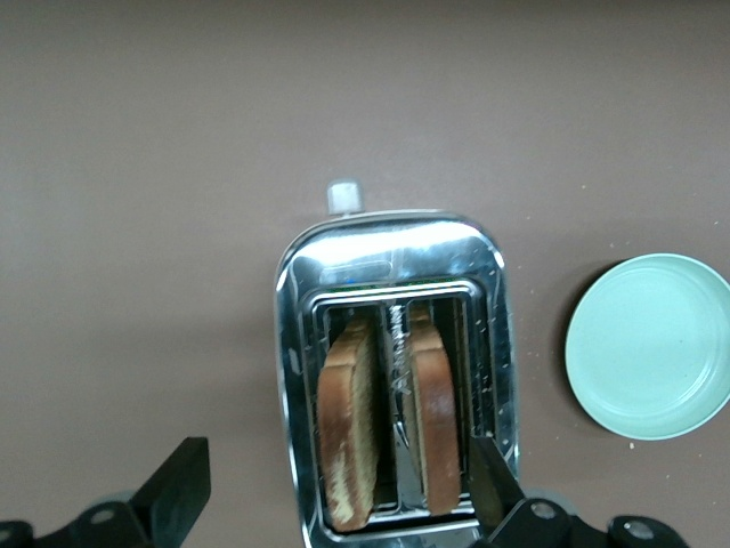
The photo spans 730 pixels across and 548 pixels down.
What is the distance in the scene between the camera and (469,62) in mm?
452

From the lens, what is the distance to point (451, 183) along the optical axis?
460 mm

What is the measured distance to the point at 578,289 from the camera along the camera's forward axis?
47.6cm

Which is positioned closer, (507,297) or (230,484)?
(507,297)

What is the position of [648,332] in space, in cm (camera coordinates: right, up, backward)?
(30.4, -5.9, -47.7)

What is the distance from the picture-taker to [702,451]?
1.639ft

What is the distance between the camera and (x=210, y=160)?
44.2cm

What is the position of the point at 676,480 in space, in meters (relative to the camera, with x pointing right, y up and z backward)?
(0.352, -0.229, -0.500)

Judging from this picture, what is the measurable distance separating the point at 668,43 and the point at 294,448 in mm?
542

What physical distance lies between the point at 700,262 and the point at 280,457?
0.48 metres

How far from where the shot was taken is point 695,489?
50.2 cm

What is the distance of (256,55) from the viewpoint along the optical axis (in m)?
0.44

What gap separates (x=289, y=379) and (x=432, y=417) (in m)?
0.09

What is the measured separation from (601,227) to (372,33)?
12.39 inches

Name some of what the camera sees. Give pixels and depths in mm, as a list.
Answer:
- slices [354, 435]: 239 mm

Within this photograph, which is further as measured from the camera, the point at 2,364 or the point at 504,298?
the point at 2,364

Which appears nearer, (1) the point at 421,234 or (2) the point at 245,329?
(1) the point at 421,234

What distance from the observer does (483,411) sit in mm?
289
